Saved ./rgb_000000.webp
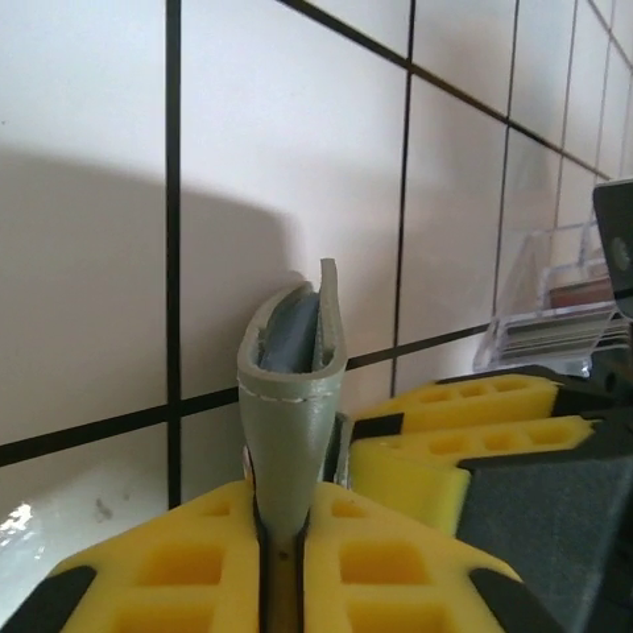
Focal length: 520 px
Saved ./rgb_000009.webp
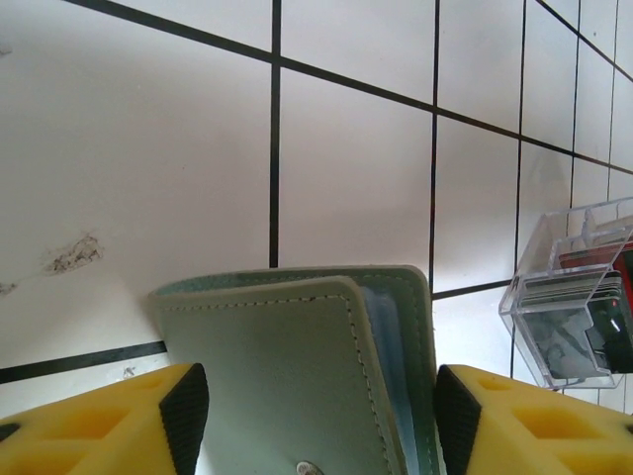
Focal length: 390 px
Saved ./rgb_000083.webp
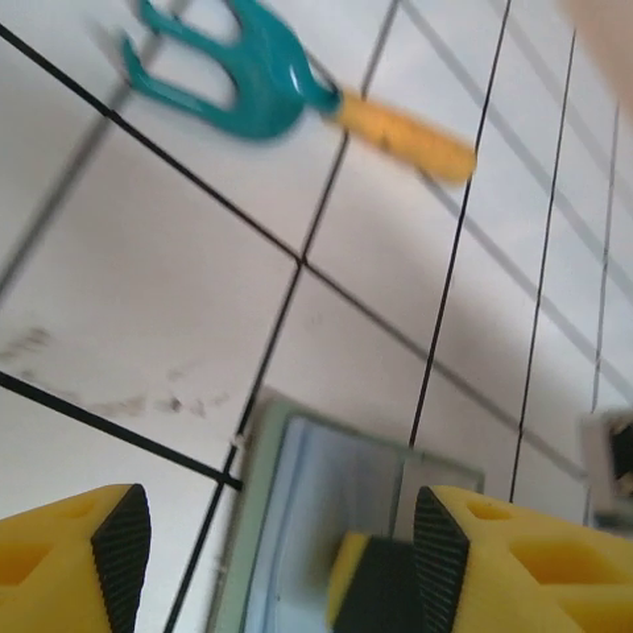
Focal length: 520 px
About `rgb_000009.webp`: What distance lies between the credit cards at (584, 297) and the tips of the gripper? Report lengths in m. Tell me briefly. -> That's about 0.213m.
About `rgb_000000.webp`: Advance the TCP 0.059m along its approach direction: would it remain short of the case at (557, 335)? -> yes
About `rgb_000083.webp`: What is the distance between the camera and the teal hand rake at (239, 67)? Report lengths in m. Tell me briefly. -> About 0.220m from the camera.
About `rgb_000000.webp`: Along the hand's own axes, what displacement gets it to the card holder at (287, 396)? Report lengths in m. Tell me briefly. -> You'd move 0.000m right, 0.037m up and 0.019m back.
